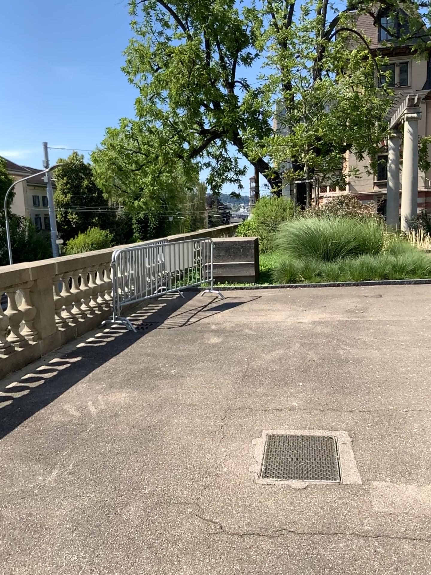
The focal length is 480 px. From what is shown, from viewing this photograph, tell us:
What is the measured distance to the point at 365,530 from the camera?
87.1 inches

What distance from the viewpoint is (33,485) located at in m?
2.83

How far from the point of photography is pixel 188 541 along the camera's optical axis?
2221 mm

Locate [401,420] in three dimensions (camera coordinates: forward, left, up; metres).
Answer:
(3.27, -1.28, -0.95)

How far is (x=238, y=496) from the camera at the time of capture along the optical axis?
8.36 ft

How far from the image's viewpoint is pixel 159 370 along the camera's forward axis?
483cm

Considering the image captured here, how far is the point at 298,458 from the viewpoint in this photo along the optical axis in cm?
288

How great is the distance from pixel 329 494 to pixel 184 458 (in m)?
0.94

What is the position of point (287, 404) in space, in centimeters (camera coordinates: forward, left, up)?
(370, -56, -95)

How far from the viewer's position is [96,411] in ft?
12.7

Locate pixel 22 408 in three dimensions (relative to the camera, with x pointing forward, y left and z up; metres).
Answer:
(3.98, 1.60, -1.06)

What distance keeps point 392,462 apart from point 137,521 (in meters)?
1.47

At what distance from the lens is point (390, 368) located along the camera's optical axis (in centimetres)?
432

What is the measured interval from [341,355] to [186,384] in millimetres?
1633

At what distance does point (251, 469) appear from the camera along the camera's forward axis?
9.19ft

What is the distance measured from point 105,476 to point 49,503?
13.9 inches

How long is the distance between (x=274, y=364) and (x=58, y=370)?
222 cm
